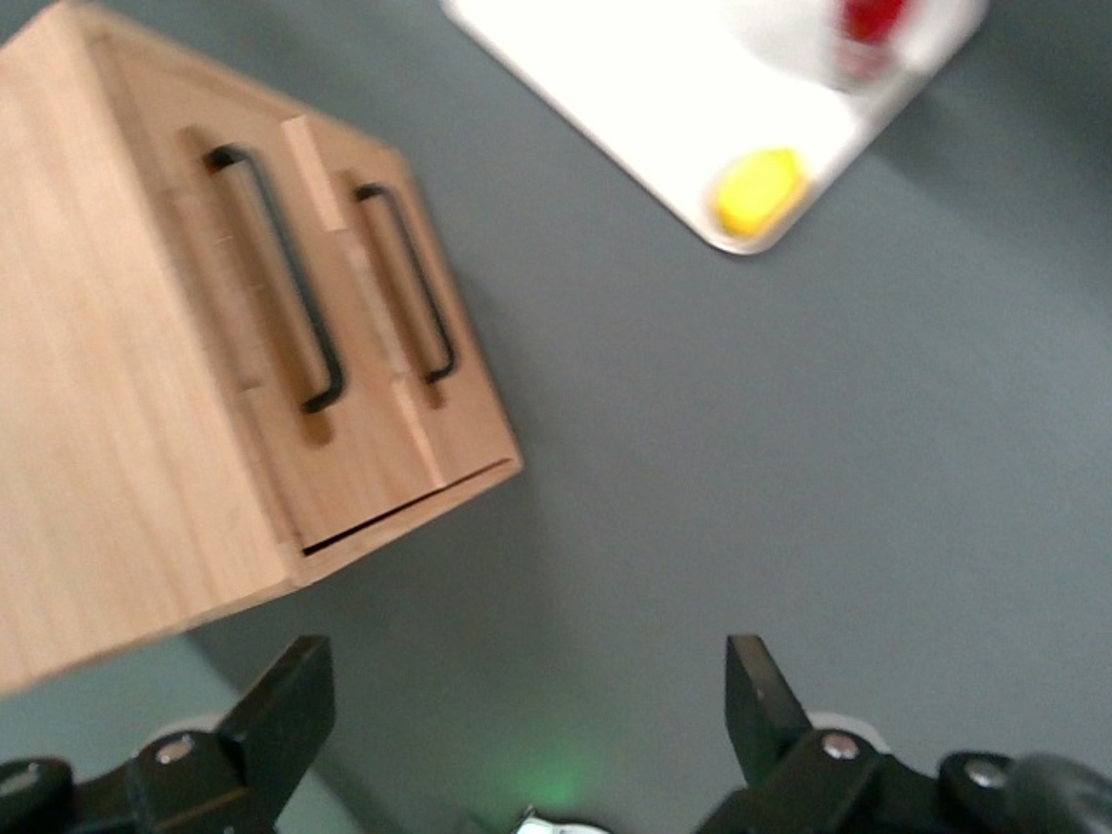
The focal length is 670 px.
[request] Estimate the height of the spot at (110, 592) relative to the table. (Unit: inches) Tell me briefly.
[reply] Relative to the table, the height of the spot at (110, 592) is 13.2 inches.
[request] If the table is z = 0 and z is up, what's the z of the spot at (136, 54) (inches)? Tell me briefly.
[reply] The spot at (136, 54) is 11.7 inches above the table.
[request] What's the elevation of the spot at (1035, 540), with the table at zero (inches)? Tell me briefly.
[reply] Measured up from the table, the spot at (1035, 540) is at 0.0 inches.
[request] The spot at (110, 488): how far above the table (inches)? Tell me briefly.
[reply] The spot at (110, 488) is 13.2 inches above the table.
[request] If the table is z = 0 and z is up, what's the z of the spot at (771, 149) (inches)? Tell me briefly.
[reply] The spot at (771, 149) is 0.9 inches above the table.
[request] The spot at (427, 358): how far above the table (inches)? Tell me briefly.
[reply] Measured up from the table, the spot at (427, 358) is at 4.5 inches.
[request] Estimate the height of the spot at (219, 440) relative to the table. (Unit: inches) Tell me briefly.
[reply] The spot at (219, 440) is 13.2 inches above the table.
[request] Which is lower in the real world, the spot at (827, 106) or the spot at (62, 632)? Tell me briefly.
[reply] The one that's lower is the spot at (827, 106).
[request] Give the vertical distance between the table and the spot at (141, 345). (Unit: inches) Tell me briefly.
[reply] Relative to the table, the height of the spot at (141, 345) is 13.2 inches.
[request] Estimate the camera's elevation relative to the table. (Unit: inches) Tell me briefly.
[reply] The lens's height over the table is 24.2 inches.
